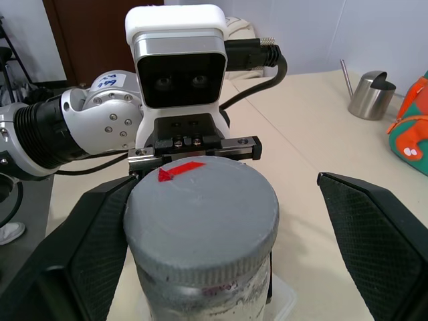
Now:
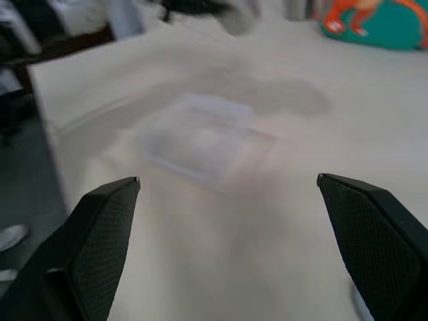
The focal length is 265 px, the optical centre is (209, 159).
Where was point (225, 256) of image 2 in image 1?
out of view
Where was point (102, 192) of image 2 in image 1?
on the gripper
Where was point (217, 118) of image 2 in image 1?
hidden
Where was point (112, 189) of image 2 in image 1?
on the gripper
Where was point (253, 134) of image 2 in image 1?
[288, 305]
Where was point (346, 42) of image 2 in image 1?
[418, 170]
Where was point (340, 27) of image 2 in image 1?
[414, 153]
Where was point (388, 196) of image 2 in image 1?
on the gripper
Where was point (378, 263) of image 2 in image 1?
on the gripper
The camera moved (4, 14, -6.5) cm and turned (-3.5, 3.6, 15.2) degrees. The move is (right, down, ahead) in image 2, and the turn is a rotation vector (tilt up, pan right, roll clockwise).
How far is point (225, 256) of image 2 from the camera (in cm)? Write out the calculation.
Same point in image 1: out of view, so can't triangulate
Depth by eye ≈ 22.6 cm
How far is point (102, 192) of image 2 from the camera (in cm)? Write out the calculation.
Same point in image 1: it moves with the camera, so can't triangulate
Depth by eye ≈ 7.7 cm
